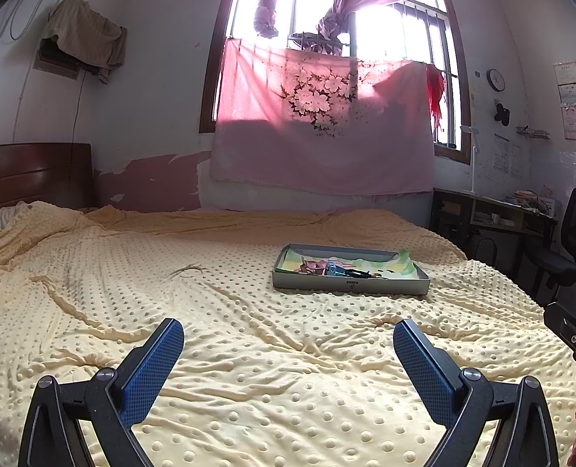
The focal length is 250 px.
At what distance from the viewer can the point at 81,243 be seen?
60.2 cm

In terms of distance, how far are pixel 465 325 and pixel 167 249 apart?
0.764 m

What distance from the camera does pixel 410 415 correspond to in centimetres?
17.4

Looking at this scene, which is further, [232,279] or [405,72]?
[405,72]

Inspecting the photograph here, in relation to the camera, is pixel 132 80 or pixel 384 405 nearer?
pixel 384 405

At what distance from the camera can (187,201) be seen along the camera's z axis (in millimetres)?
1457

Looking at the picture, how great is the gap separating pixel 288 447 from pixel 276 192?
134.9 cm

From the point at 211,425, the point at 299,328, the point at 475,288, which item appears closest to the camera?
the point at 211,425

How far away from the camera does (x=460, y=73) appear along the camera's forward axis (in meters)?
1.225

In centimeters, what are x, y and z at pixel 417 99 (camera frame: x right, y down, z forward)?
(82.2, -87.5, 128.6)

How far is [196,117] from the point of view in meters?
1.340

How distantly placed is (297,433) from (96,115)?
2.081 meters

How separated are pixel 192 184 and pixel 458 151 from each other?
5.767 feet

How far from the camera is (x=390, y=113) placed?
1.311 m

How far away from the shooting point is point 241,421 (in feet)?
0.594

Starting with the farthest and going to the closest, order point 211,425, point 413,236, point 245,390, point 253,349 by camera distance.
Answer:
point 413,236, point 253,349, point 245,390, point 211,425

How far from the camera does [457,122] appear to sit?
1349 mm

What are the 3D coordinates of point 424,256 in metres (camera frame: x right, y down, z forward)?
(0.485, 0.077, 0.797)

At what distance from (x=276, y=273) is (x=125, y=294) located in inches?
12.03

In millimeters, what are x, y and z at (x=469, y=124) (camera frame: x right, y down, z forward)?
(1269, -801, 1309)

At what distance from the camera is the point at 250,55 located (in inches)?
50.17

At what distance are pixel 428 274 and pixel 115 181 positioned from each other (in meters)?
1.827

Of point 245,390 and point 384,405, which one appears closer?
point 384,405
